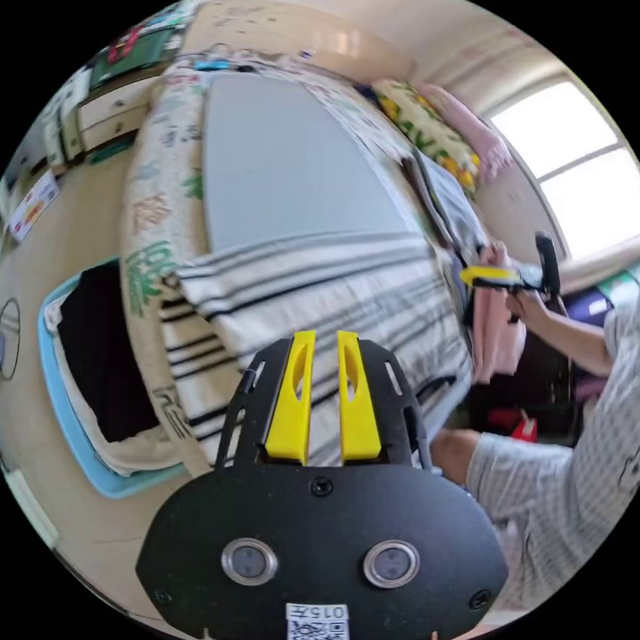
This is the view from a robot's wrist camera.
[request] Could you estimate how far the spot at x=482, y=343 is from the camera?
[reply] 44.3cm
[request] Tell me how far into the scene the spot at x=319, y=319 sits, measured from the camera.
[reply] 28.1cm
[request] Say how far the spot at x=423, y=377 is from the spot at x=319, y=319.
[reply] 23.0cm
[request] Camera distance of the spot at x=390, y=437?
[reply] 6.1cm
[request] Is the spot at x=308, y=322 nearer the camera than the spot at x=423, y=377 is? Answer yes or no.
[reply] yes
